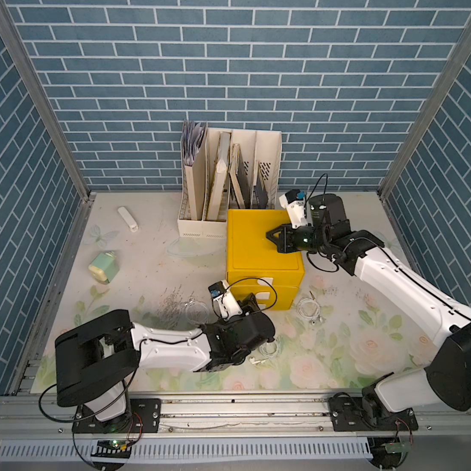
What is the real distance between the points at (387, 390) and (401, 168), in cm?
82.9
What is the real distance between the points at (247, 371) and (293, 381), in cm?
11.7
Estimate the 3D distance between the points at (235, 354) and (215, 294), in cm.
14.5
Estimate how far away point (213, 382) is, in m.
0.80
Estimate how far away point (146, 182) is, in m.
1.25
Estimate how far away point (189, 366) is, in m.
0.57
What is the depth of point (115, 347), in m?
0.48
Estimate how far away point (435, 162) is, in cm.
98.7
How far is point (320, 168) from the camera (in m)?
1.19
